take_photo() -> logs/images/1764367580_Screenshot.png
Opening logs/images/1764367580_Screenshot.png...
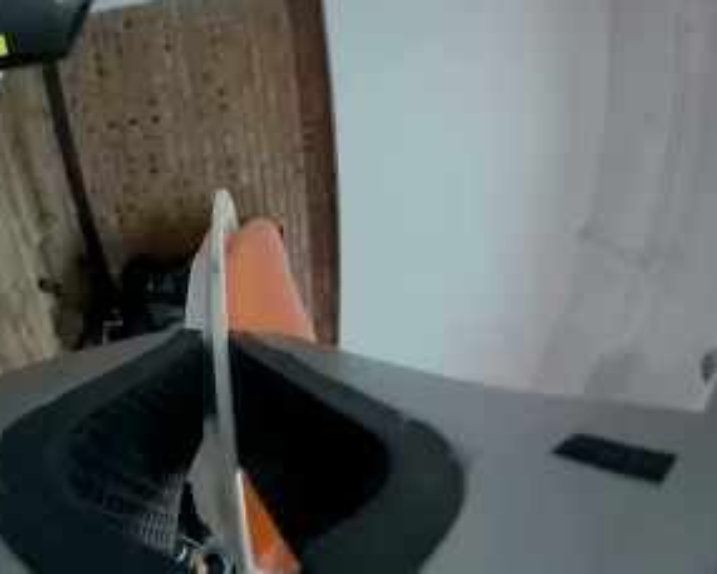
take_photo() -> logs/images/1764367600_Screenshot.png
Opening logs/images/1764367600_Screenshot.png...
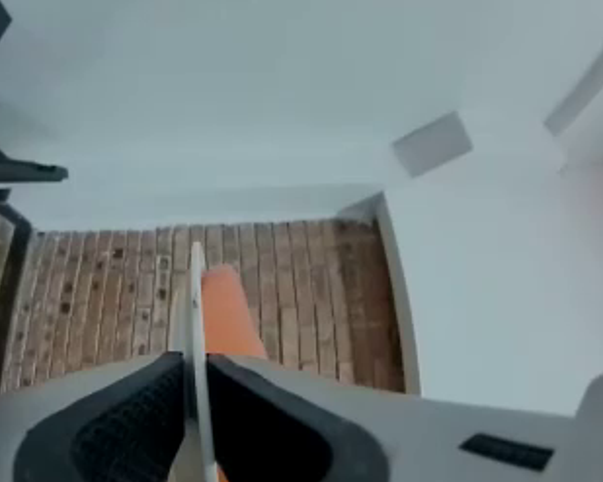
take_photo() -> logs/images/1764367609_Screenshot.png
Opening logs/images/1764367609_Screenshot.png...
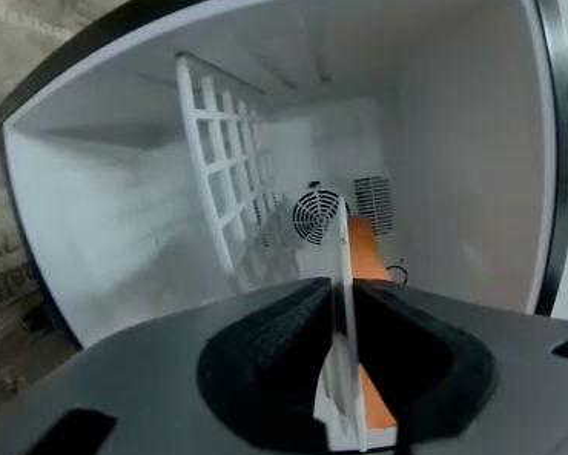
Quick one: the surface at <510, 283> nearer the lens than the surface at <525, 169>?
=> No
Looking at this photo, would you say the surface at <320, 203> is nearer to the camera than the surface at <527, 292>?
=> No
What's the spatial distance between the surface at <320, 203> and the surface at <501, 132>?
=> Around 27 centimeters.
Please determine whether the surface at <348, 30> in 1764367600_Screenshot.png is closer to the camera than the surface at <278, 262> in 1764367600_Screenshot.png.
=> Yes
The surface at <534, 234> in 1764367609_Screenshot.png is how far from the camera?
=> About 9 centimeters.
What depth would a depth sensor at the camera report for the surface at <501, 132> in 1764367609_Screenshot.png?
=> It's 10 centimeters away.
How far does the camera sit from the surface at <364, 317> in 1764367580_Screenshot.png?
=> Roughly 243 centimeters.
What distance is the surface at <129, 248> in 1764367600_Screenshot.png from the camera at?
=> The surface at <129, 248> in 1764367600_Screenshot.png sits about 92 centimeters away.
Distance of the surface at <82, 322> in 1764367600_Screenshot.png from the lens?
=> Around 79 centimeters.
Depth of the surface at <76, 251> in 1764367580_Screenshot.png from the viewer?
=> Maybe 166 centimeters.
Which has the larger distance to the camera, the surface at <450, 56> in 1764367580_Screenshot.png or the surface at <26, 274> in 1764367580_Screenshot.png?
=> My answer is the surface at <450, 56> in 1764367580_Screenshot.png.
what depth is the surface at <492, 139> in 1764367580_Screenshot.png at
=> 197 centimeters from the camera.
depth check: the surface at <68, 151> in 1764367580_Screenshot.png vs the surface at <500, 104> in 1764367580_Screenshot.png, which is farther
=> The surface at <500, 104> in 1764367580_Screenshot.png is further away.
